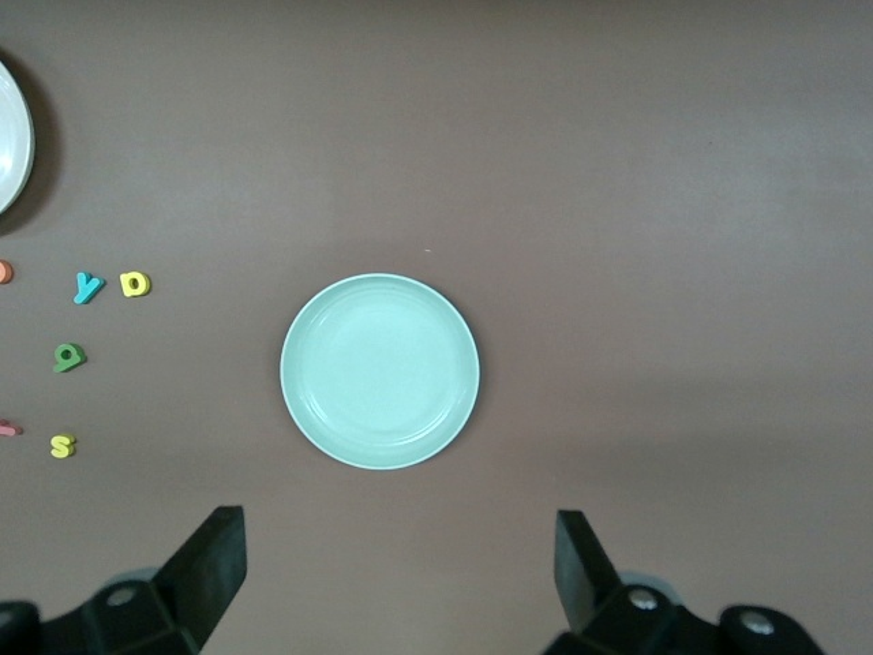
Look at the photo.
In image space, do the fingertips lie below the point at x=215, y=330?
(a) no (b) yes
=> b
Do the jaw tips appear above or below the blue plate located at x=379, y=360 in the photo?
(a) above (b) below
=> b
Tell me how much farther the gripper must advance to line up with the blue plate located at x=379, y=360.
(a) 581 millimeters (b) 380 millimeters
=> b
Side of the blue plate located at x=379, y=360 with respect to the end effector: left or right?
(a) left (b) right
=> a
